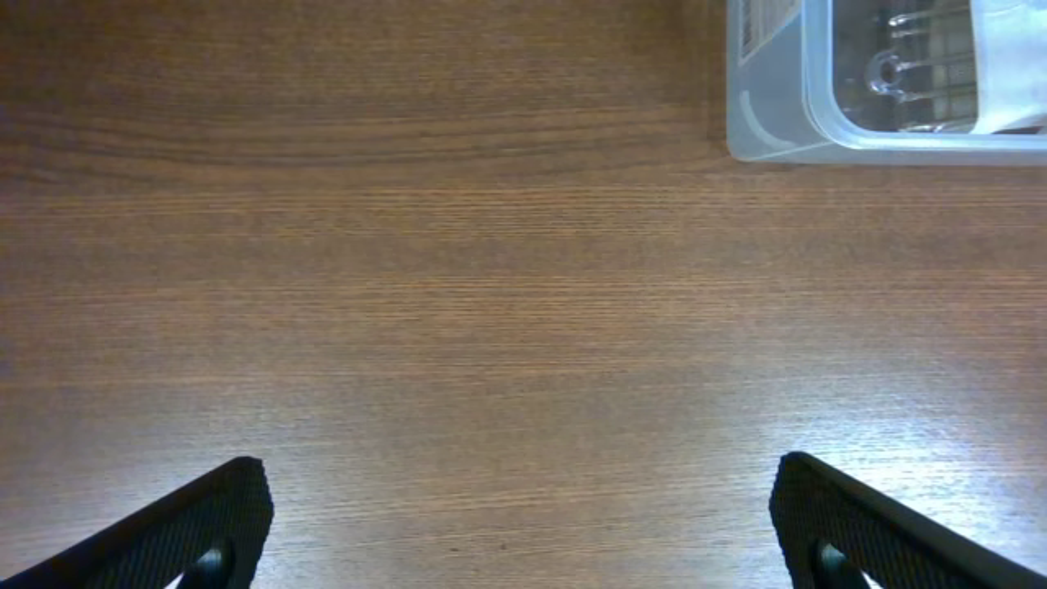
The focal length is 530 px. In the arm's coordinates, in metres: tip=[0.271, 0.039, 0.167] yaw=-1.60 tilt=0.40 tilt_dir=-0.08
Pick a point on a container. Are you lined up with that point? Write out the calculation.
Container: pixel (895, 82)
Going straight down, the gripper lands at: (515, 342)
Gap right in the picture ≈ 0.195 m
Gap up in the picture ≈ 0.136 m
Picture right, in the arm's axes = (cos(yaw), sin(yaw)) = (cos(-1.60), sin(-1.60)) = (-0.029, -1.000)
Picture up, in the arm's axes = (-sin(yaw), cos(yaw)) = (1.000, -0.029)
Move = gap right · picture right + gap up · picture up = 0.195 · (-0.029, -1.000) + 0.136 · (1.000, -0.029) = (0.130, -0.199) m
Goal = tip + move = (0.271, 0.039) + (0.130, -0.199) = (0.401, -0.160) m
Length of the move = √(0.130² + (-0.199)²) = 0.238 m
Lined up (within 0.02 m)? 0.238 ≥ 0.02, so no
